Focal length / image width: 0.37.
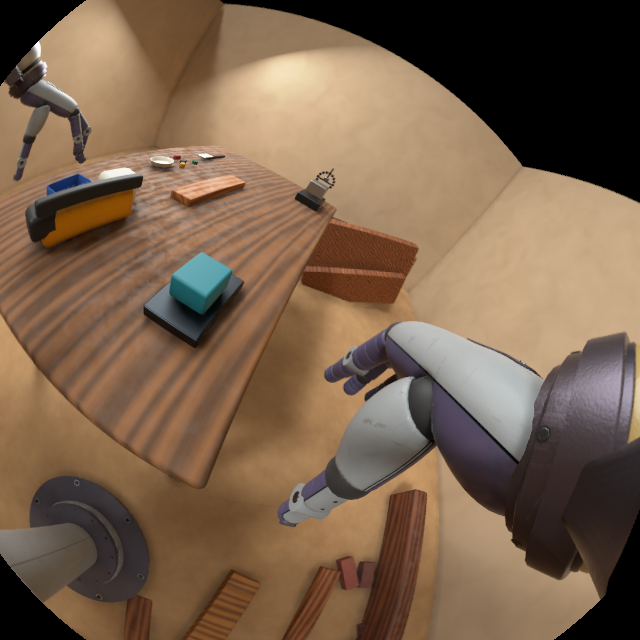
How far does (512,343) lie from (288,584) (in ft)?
6.98

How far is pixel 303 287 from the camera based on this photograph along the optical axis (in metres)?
2.08

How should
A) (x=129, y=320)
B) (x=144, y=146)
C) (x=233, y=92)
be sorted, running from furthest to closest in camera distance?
1. (x=144, y=146)
2. (x=233, y=92)
3. (x=129, y=320)

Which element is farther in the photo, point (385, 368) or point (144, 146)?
point (144, 146)

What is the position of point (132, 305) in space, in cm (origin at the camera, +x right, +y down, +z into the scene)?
(-33.7, -2.6, 33.6)

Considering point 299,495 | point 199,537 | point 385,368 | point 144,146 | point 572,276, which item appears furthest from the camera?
point 144,146

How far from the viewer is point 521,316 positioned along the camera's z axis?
1.47 m

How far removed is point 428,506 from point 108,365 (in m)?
1.90

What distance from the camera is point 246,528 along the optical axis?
71.2 centimetres

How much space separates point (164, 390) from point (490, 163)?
145.97 inches

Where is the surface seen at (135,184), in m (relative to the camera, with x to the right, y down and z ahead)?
(-0.437, -0.321, 0.381)

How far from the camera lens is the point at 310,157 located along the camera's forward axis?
255.3cm

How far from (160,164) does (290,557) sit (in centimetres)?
175.4

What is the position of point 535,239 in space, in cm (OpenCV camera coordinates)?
(207.9, -77.6, 154.4)

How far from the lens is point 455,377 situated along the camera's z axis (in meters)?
0.06

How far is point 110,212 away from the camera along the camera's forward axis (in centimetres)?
37.2

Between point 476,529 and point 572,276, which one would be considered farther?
point 572,276

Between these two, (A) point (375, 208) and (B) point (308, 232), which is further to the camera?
(A) point (375, 208)

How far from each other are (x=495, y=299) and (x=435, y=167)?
71.01 inches

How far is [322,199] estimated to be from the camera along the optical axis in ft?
4.07

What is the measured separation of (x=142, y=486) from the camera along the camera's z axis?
0.60 metres

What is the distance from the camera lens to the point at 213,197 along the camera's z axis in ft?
2.37

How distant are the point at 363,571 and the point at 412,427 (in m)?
1.39
